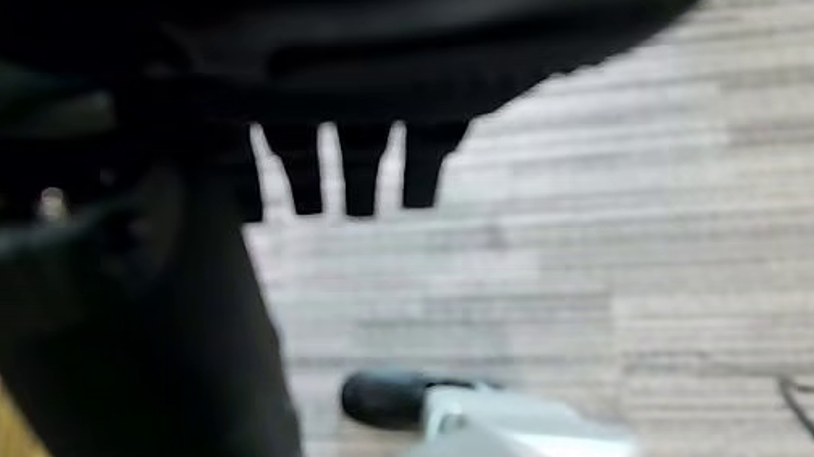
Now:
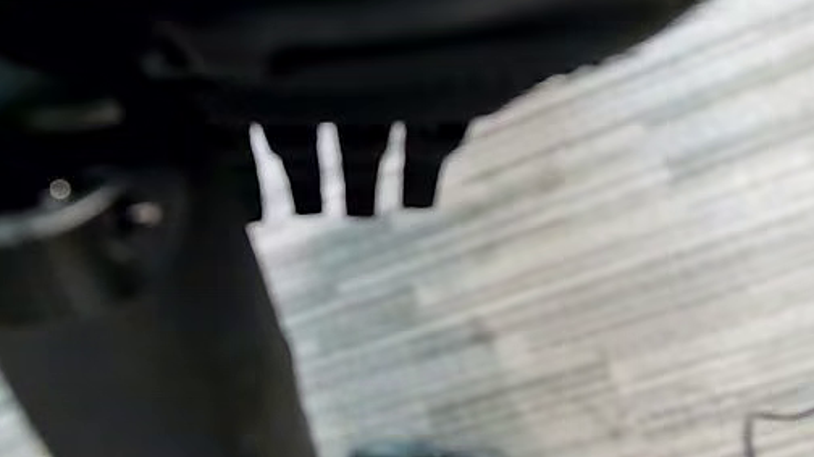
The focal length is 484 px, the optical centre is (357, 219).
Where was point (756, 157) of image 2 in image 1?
out of view
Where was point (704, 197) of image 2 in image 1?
[754, 169]
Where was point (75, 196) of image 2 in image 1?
on the gripper
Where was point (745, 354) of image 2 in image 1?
[743, 319]
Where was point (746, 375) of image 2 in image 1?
[738, 338]
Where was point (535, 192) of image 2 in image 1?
[592, 121]
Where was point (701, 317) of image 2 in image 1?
[714, 276]
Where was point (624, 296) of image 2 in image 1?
[647, 238]
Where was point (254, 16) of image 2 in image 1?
on the gripper
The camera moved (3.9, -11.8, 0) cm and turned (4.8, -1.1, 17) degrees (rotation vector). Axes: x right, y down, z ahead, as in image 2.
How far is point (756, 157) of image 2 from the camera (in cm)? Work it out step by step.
In image 1: out of view, so can't triangulate
Estimated depth ≈ 55.4 cm
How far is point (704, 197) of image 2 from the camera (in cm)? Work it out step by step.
In image 1: (754, 169)
Lens distortion: small
Corrected for the turn = (754, 169) rotated by (-4.8, 1.1, -17) degrees = (737, 94)
Parallax in y = 94 - 197 = -103 px
Pixels from centre = 94 - 219 = -125 px
Depth = (focal length * move down - pixels from centre * move ahead) / parallax = (484 * (-11.8) - (-125) * 0) / (-103) = (-5711.2 - 0) / (-103) = -5711.2 / (-103) = 55.4 cm
